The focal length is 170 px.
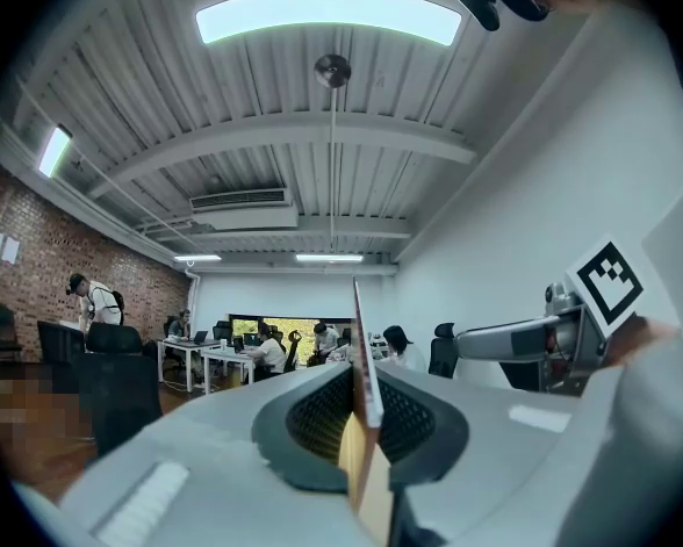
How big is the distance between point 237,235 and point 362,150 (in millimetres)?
2333

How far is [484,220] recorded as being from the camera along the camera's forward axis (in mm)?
1329

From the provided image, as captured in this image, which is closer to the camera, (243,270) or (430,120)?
(430,120)

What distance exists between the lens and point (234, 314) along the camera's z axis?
4086 mm

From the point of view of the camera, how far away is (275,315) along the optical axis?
4.169 metres

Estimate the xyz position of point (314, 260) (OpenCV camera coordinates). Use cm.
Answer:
(-60.8, -28.4, 388.3)

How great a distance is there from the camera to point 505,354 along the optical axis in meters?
0.094

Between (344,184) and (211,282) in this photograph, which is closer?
(344,184)

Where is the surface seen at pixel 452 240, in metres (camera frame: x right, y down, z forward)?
(1.318, -0.393, 1.863)

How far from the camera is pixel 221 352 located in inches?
78.14

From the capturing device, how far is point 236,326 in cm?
410.0

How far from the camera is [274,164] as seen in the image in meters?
1.737

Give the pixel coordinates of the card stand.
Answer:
[365,372]

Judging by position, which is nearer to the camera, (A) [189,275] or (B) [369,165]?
(B) [369,165]

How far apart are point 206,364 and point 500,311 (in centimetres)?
332.5

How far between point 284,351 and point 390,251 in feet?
10.054

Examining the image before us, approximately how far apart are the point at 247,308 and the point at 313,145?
3.984m

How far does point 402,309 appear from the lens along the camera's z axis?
133.31 inches
